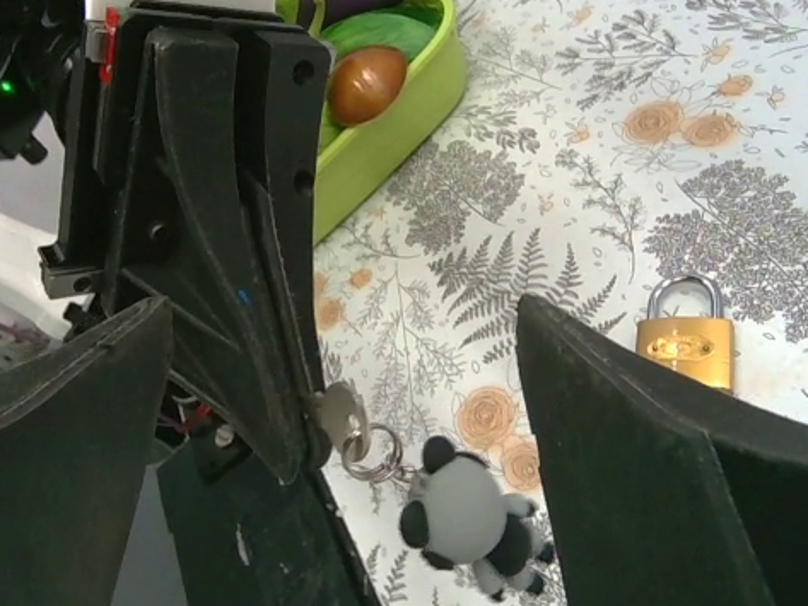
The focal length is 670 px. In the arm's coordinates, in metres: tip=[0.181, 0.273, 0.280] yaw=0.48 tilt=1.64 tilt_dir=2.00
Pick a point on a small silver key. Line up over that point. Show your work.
Small silver key: pixel (342, 415)
Going straight down, the gripper lands at: (671, 602)
Error right in the image ≈ -0.022 m
Error up in the image ≈ -0.005 m, after correcting for the viewing angle (in raw pixels, the point is above the landing spot)
Image right, in the arm's axes = (cos(yaw), sin(yaw)) = (cos(0.48), sin(0.48)) = (0.887, 0.462)
Image up, in the arm's axes = (-sin(yaw), cos(yaw)) = (-0.462, 0.887)
Move = error right × image right + error up × image up = -0.022 × (0.887, 0.462) + (-0.005) × (-0.462, 0.887) = (-0.017, -0.015) m
Goal = tip + move = (0.181, 0.273) + (-0.017, -0.015) = (0.164, 0.258) m
Length of the move = √((-0.017)² + (-0.015)²) = 0.023 m
Lined up before moving (within 0.02 m)? 0.023 ≥ 0.02, so no
